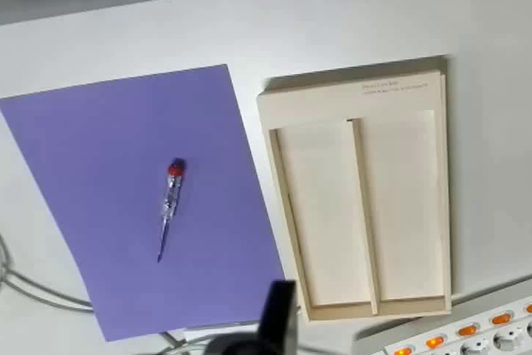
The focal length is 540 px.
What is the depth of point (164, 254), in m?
0.67
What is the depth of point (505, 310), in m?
0.63
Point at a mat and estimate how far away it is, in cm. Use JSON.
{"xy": [91, 167], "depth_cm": 61.5}
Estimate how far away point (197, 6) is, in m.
0.52
